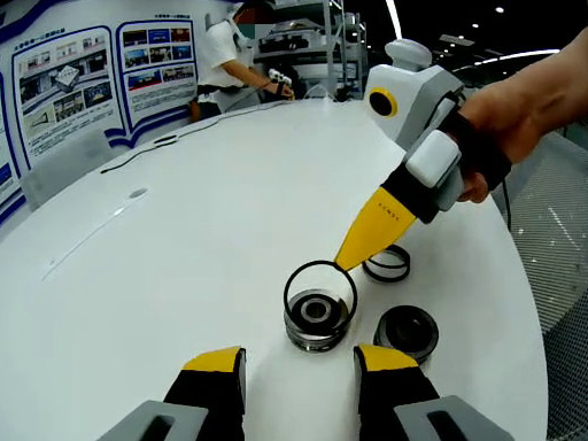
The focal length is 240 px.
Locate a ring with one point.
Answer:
(287, 289)

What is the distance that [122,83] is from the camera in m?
1.456

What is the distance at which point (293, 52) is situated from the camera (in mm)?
1954

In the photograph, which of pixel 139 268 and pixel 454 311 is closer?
pixel 454 311

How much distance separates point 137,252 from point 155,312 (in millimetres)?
110

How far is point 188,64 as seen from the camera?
2.021 meters

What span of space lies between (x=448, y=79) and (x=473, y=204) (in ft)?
0.708

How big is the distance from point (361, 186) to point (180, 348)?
0.969 ft

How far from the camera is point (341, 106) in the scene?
45.99 inches

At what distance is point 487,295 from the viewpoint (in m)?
0.155

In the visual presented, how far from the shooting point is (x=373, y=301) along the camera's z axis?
0.564 feet

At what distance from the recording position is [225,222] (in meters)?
0.282

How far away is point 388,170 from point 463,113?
255 mm

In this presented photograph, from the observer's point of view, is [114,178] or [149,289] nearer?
[149,289]

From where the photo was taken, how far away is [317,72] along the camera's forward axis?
2541 mm

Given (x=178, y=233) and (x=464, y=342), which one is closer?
(x=464, y=342)

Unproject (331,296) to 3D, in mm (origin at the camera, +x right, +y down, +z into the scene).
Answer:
(25, 51, 158)

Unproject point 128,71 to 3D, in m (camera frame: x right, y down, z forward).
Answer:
(-1.431, -1.322, 1.454)
